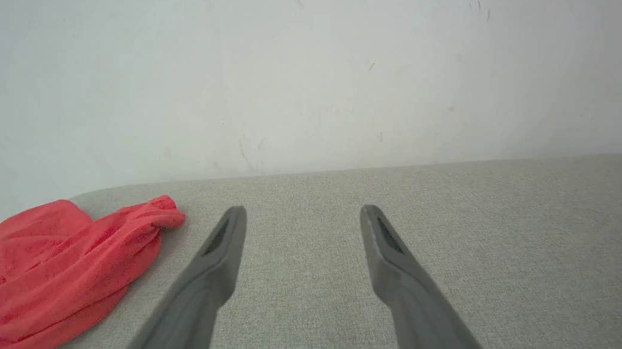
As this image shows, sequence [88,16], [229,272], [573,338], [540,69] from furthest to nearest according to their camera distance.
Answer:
[540,69] → [88,16] → [573,338] → [229,272]

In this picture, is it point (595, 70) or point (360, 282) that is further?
point (595, 70)

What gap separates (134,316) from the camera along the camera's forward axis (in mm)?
240

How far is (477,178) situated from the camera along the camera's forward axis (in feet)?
1.300

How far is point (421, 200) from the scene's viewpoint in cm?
35.2

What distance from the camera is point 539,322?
21.3 cm

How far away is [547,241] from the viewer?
0.282 meters

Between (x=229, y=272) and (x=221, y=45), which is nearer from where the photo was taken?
(x=229, y=272)

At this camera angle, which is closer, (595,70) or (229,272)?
(229,272)

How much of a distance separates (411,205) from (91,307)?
0.319 metres

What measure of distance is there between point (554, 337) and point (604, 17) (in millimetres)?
543

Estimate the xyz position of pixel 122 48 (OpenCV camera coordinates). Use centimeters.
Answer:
(-28.8, -19.3, 44.7)

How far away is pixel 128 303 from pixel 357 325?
0.629 ft

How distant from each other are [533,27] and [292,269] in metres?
0.527

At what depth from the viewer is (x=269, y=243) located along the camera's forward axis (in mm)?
300

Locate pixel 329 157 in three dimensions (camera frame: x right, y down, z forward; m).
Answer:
(0.036, -0.033, 0.572)

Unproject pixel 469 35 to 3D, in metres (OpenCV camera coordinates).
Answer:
(0.251, -0.220, 0.458)

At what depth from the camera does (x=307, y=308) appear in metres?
0.234

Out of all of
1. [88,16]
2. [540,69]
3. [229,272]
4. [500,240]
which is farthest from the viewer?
[540,69]

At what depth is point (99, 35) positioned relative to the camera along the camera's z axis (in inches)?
17.14

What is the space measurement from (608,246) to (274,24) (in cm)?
48.1

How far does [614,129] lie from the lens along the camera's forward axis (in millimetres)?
566

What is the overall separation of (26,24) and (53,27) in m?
0.040
